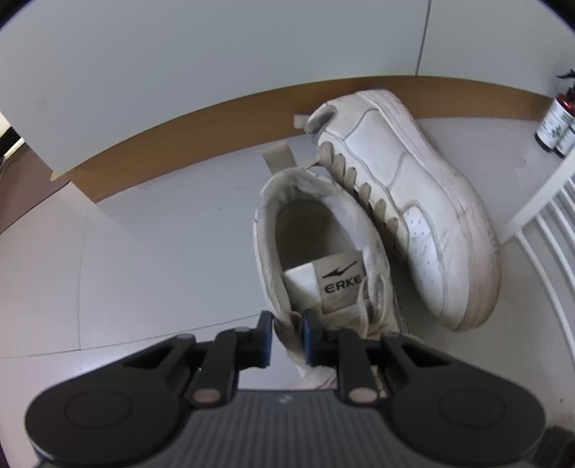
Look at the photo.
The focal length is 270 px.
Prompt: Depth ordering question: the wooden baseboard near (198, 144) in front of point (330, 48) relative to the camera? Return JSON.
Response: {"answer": false}

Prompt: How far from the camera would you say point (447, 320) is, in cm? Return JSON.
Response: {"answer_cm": 17.5}

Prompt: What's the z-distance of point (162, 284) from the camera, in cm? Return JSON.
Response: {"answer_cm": 28.3}

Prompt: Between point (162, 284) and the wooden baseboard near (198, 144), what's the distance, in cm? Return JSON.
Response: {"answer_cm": 18.3}

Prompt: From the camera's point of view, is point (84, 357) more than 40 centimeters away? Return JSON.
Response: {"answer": false}

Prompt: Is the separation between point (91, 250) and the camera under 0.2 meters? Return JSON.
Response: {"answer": false}

